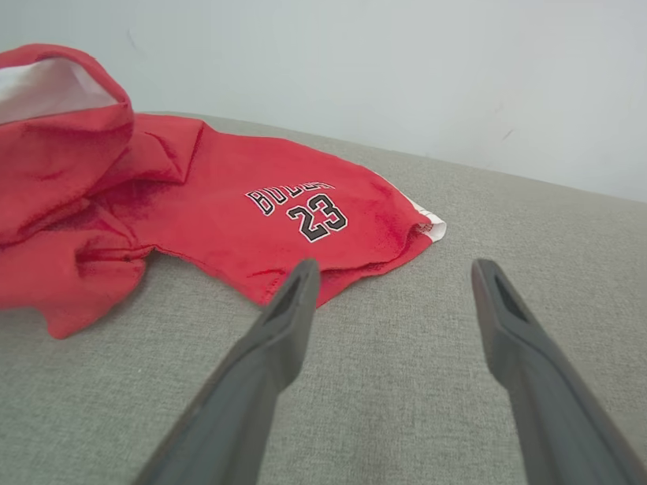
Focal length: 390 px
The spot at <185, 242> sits 22.9 centimetres from the camera.
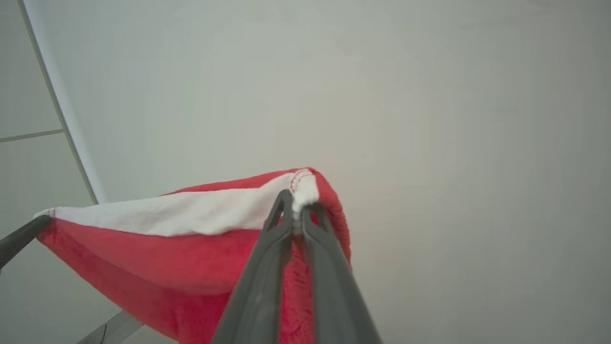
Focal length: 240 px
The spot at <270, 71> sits 46.8 centimetres from the camera.
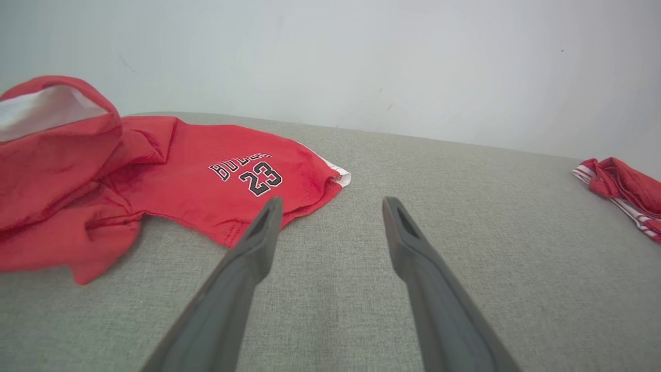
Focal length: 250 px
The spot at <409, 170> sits 32.1 centimetres from the camera.
